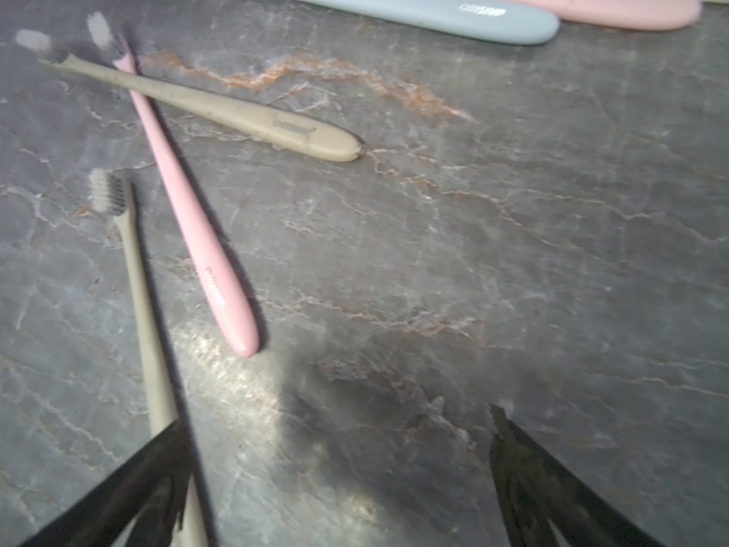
**From the viewpoint of this shot, is the pink toothbrush at pixel (187,203) under 10 cm away? Yes or no?**
No.

**how far is it the beige toothbrush at pixel (207,108) to the pink toothbrush at pixel (187,203)
In cm, please. Answer in a sentence.**
Between the beige toothbrush at pixel (207,108) and the pink toothbrush at pixel (187,203), the distance is 4.4 cm.

**How far does the camera sit from the beige toothbrush at pixel (207,108) in cm? Answer in a sentence.**
Along the camera's viewing axis, the beige toothbrush at pixel (207,108) is 13.8 cm out.

**camera to the point at (433,287) distance pls
In cm, please. Answer in a sentence.**
Measured from the camera, the point at (433,287) is 13.1 cm away.

**What's the depth to the point at (403,199) in cm? Answer in a sentence.**
Seen from the camera, the point at (403,199) lies at a depth of 13.6 cm.

**How far back from the lens is the point at (659,235) in cm? Answer in a sentence.**
In this image, the depth of the point at (659,235) is roughly 12.6 cm.

**How far is the point at (416,126) from me, looking through this camera in cm? Use a full sentence.**
The camera's distance to the point at (416,126) comes out to 13.9 cm.

**distance from the point at (659,235) to the point at (403,199) in cm? Answer in a sentence.**
The segment joining the point at (659,235) and the point at (403,199) has a length of 9.7 cm.

